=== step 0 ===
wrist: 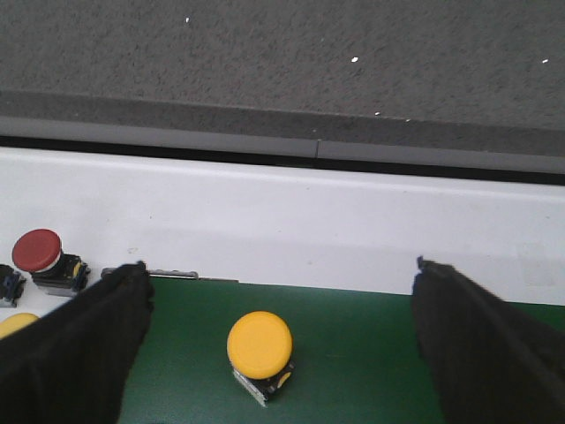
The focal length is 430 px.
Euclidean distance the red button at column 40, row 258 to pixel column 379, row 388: 27.9 centimeters
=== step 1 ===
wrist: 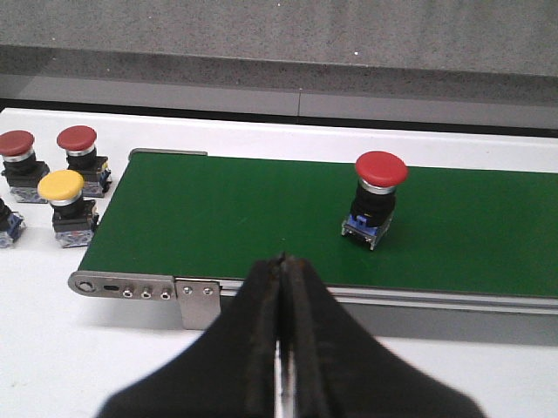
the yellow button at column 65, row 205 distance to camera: 38.9 centimeters
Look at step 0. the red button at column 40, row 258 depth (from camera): 34.8 centimeters
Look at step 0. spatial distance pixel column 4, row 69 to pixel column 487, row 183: 52.8 centimeters
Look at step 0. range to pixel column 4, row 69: 44.1 centimeters
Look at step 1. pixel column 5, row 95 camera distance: 60.2 centimeters
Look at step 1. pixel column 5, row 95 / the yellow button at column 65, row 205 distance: 32.0 centimeters
